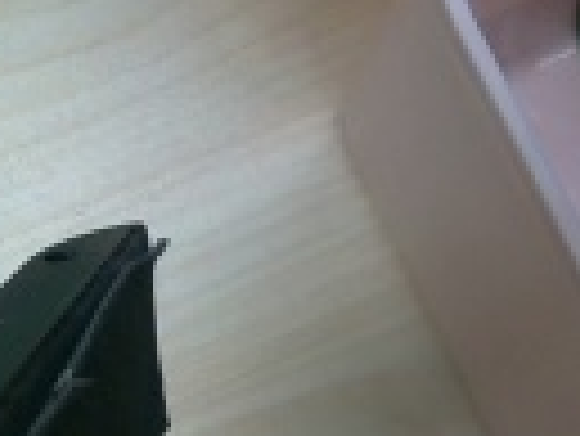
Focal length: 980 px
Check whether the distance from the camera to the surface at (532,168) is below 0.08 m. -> No.
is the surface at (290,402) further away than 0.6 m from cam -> No.
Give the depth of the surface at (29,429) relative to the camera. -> Roughly 0.074 m.
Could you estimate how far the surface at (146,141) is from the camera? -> Roughly 0.243 m.
